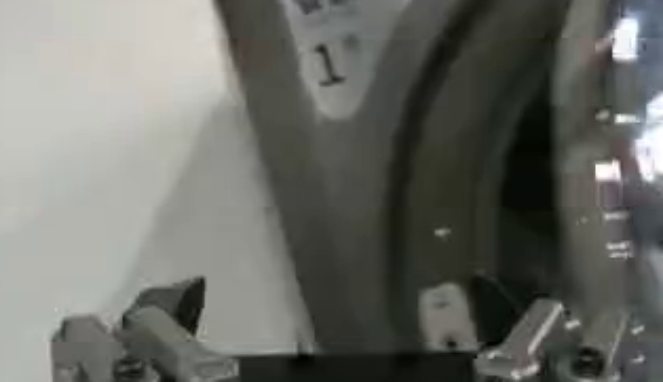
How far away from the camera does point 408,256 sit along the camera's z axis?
538 mm

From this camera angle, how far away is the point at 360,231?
0.53m

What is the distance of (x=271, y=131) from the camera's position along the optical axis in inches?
21.70

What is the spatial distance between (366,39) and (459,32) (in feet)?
0.24

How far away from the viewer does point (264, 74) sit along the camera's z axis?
1.805 ft

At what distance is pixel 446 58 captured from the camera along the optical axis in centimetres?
54.3

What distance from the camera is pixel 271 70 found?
0.55 m

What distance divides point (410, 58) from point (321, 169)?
0.11m

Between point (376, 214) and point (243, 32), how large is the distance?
183 mm

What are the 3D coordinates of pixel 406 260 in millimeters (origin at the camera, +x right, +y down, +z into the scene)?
(56, 52, 538)

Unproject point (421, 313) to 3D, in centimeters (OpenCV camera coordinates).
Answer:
(6.8, 9.2, 54.3)

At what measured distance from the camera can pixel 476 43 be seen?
547 millimetres

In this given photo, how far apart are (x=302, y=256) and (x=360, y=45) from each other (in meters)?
0.17

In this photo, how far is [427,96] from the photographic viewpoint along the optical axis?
1.775 feet

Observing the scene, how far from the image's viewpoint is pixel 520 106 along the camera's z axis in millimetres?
561

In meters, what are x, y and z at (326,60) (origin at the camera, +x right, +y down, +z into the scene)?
(-0.004, -0.102, 0.537)
